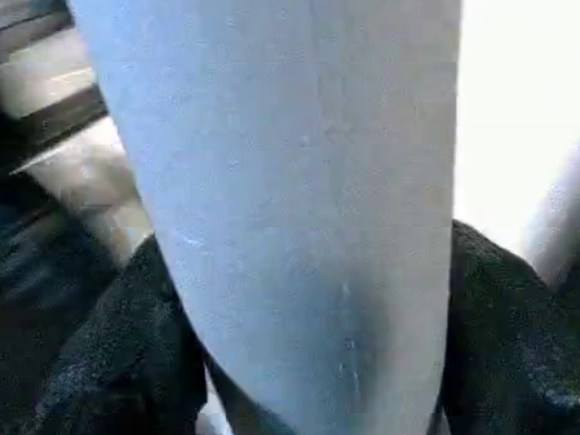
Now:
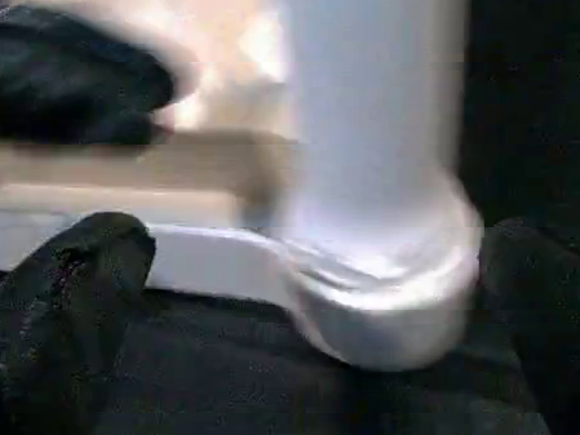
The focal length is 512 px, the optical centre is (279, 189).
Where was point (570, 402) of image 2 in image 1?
on the gripper
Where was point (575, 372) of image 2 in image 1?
on the gripper
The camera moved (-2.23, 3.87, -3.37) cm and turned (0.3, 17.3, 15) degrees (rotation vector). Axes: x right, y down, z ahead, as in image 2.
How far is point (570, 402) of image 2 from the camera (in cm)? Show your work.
In image 1: it moves with the camera, so can't triangulate
Depth by eye ≈ 8.6 cm
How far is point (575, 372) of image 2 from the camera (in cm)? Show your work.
In image 1: it moves with the camera, so can't triangulate
Depth by eye ≈ 8.5 cm
